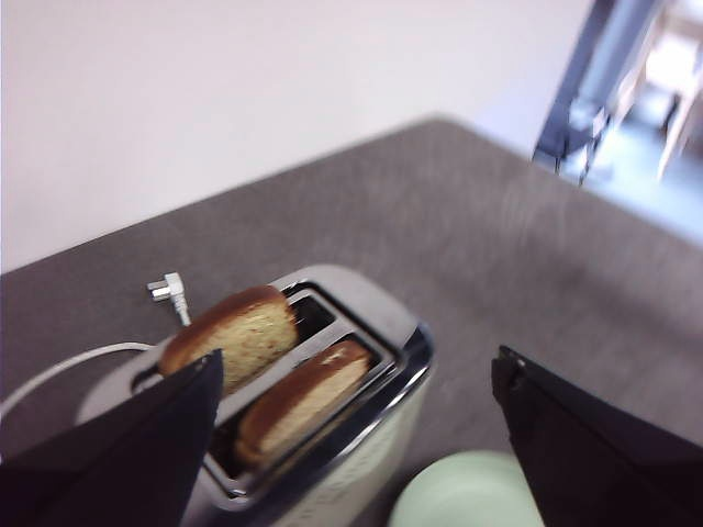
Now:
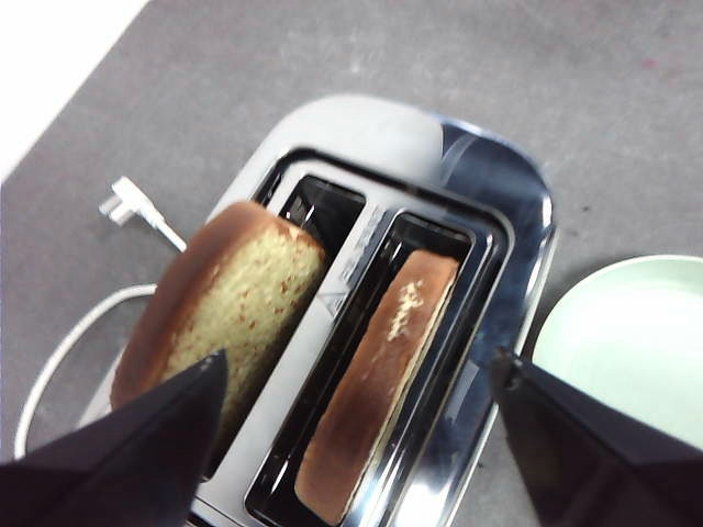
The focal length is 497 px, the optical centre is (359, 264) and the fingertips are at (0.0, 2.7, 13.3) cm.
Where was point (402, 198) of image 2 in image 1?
[355, 326]
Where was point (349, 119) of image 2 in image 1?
[344, 280]
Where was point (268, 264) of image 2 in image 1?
[272, 323]
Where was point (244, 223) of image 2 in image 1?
[273, 295]
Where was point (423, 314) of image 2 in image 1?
[343, 361]
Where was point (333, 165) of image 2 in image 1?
[325, 298]
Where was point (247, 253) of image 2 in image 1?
[267, 308]
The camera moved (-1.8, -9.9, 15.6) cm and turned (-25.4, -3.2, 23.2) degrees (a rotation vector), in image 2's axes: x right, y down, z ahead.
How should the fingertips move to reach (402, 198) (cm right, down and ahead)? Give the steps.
In image 1: (355, 326)
Lens distortion: small
Without the rotation = (355, 326) rotated by (25.4, 3.2, -23.2) degrees = (363, 96)
Disparity in y = 96 - 198 = -102 px
Pixels from centre = 96 - 264 = -168 px
Depth = (focal length * move down - pixels from centre * move ahead) / disparity = (497 * (-9.9) - (-168) * 15.6) / (-102) = (-4920.3 - (-2620.8)) / (-102) = -2299.5 / (-102) = 22.5 cm
Right of the camera = (x - centre x) * depth / focal length = (402 - 359) * 22.5 / 497 = 1.9 cm
Down from the camera = (y - centre y) * depth / focal length = (198 - 264) * 22.5 / 497 = -3.0 cm
Offset = (right, down, depth) - fingertips = (1.9, -3.0, 22.5) - (0.0, 2.7, 13.3) = (1.9, -5.7, 9.2) cm
Would the fingertips close on that exact spot? no
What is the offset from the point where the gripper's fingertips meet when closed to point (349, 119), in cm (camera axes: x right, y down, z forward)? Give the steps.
In image 1: (344, 280)
Lens distortion: small
Without the rotation = (344, 280) rotated by (25.4, 3.2, -23.2) degrees = (332, 53)
Disparity in y = 53 - 119 = -66 px
Pixels from centre = 53 - 264 = -211 px
Depth = (focal length * move down - pixels from centre * move ahead) / disparity = (497 * (-9.9) - (-211) * 15.6) / (-66) = (-4920.3 - (-3291.6)) / (-66) = -1628.7 / (-66) = 24.7 cm
Right of the camera = (x - centre x) * depth / focal length = (349 - 359) * 24.7 / 497 = -0.5 cm
Down from the camera = (y - centre y) * depth / focal length = (119 - 264) * 24.7 / 497 = -7.2 cm
Offset = (right, down, depth) - fingertips = (-0.5, -7.2, 24.7) - (0.0, 2.7, 13.3) = (-0.5, -9.9, 11.4) cm
Would the fingertips close on that exact spot? no
